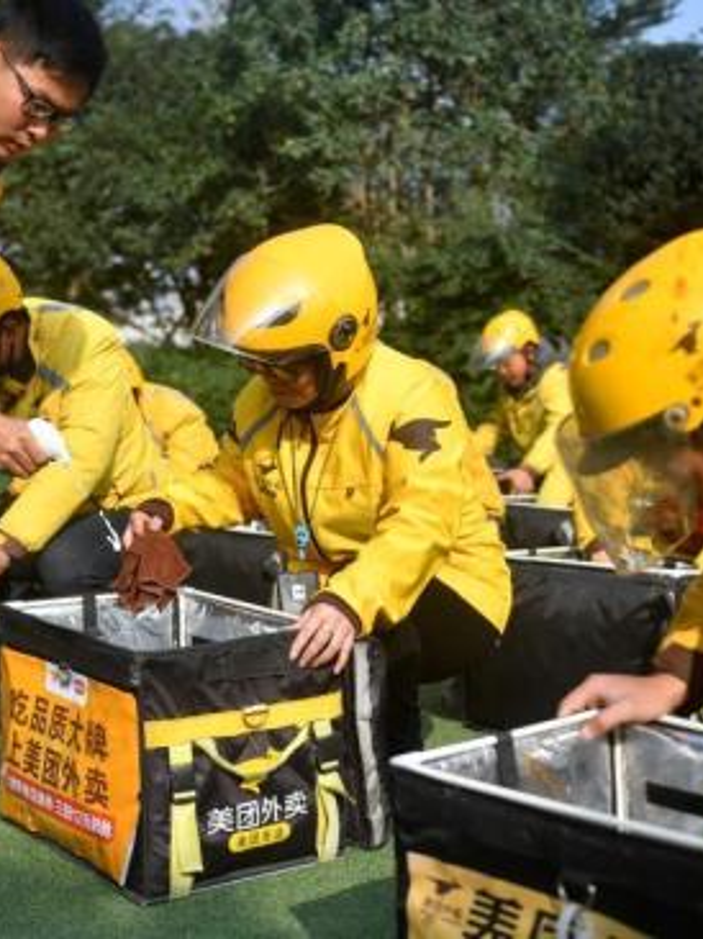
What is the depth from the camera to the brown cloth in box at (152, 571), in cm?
366.2
